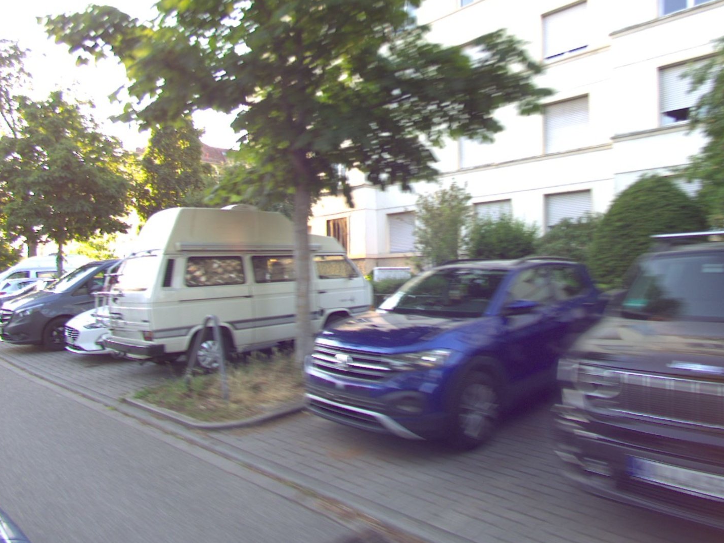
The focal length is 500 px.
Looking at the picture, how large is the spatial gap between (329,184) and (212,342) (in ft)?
9.30

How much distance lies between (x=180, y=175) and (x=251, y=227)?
23451 millimetres

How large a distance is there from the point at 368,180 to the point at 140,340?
13.0 feet

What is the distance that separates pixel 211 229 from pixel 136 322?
5.50 ft

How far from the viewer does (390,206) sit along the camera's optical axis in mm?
21607

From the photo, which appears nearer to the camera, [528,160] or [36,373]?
[36,373]

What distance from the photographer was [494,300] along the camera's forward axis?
14.9ft

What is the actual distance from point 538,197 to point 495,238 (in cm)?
435

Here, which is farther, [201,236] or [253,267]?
[253,267]

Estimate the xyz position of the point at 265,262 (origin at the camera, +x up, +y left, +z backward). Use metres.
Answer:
(0.18, 1.88, -10.03)

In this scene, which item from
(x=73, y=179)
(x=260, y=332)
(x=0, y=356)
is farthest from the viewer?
(x=73, y=179)

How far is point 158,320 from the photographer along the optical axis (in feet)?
23.1

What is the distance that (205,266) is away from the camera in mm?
7785

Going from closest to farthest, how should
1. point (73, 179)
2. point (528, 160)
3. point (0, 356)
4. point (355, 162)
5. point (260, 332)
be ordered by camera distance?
1. point (355, 162)
2. point (260, 332)
3. point (0, 356)
4. point (73, 179)
5. point (528, 160)

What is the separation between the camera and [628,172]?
46.4 feet

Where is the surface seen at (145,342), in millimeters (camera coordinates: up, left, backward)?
(-950, 2983, -7197)

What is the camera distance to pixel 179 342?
7.25m

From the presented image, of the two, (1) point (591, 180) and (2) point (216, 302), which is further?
(1) point (591, 180)

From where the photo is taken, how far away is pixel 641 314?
11.6 feet

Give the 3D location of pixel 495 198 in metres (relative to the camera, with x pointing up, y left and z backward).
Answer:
(2.58, -4.86, -18.01)

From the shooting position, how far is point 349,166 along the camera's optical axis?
7102mm

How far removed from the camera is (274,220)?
8.72m

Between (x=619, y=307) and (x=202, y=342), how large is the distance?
5.62 meters
